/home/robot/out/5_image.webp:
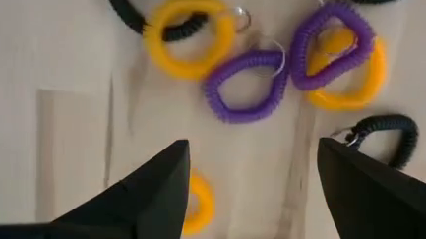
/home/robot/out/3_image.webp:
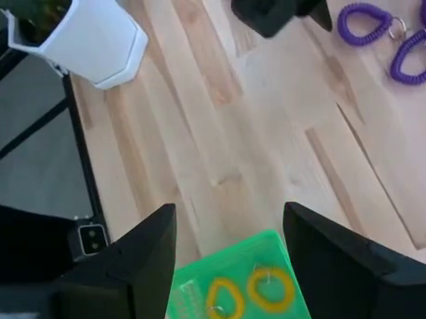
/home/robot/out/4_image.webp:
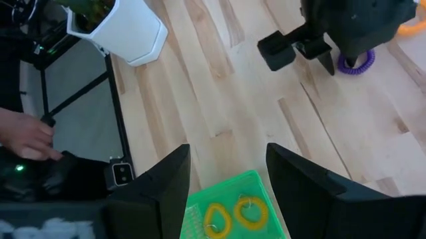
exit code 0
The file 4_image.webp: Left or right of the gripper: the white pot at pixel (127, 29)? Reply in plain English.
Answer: The white pot at pixel (127, 29)? left.
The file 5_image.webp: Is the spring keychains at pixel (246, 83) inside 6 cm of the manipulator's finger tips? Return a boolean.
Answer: False
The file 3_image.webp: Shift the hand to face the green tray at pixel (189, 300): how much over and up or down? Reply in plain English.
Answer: The offset is 3.2 cm to the left and 22.8 cm down.
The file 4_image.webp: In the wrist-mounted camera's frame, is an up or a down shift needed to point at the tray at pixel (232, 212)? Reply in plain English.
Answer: Should be down.
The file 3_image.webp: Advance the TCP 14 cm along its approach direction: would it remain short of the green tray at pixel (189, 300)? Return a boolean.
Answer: True
